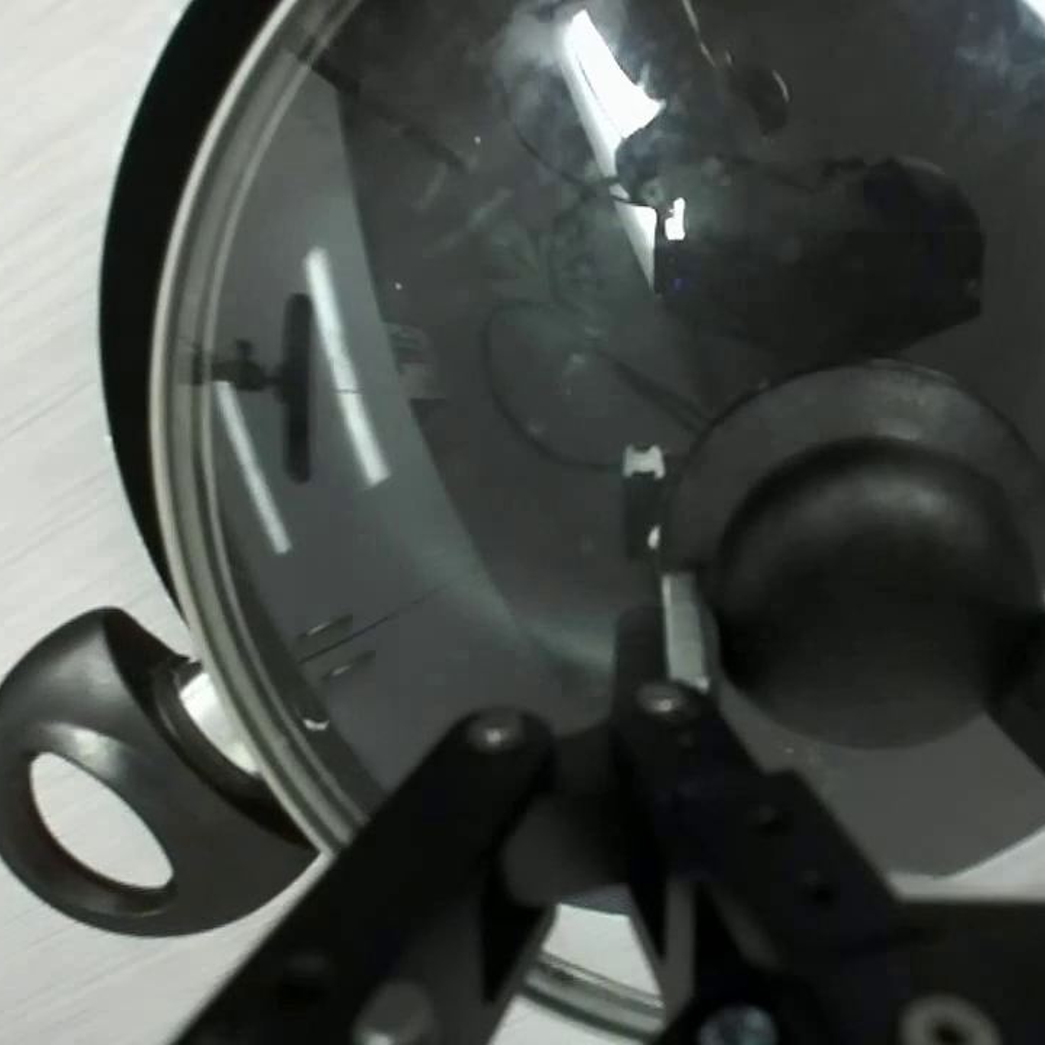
For this image, determine the depth of the pot handle. (Unit: inches) A rough figure will do. Don't use digits.
ten inches
is the pot handle thinner than 2 inches across
no
